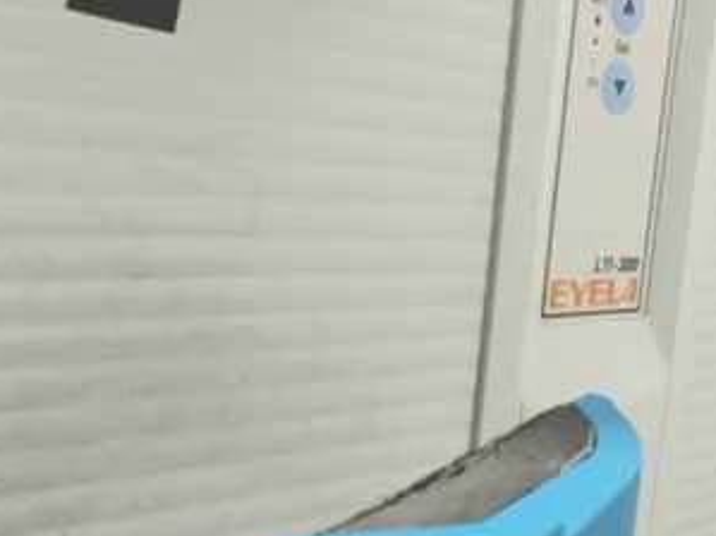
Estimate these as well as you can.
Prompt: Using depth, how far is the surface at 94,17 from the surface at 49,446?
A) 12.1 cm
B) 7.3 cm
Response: B

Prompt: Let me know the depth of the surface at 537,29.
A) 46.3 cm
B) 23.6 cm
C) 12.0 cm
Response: B

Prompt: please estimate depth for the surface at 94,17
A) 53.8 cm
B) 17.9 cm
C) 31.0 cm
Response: B

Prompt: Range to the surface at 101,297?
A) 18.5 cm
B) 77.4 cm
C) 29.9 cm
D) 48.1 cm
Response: A

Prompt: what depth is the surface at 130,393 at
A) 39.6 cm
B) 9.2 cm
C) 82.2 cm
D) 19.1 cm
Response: D

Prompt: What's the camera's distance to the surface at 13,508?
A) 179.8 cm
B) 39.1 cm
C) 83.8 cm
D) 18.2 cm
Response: D

